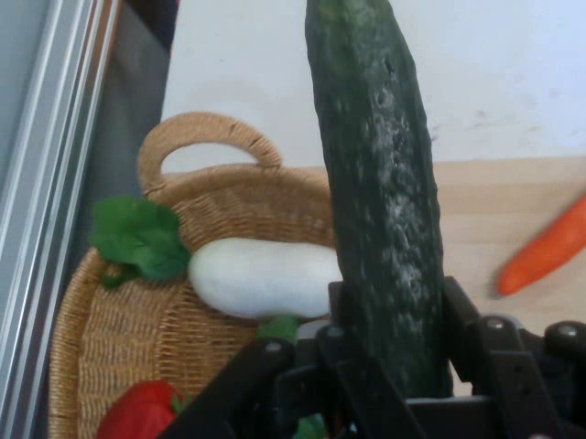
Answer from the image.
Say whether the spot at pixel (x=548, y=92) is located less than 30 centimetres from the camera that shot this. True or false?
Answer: False.
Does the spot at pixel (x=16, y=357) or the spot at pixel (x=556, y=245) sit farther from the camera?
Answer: The spot at pixel (x=16, y=357).
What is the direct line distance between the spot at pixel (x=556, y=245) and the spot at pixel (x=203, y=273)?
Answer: 25.1 centimetres.
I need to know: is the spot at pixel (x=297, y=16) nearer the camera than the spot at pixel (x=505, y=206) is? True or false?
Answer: False.
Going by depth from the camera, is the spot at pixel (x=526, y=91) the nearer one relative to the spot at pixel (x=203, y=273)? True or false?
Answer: False.
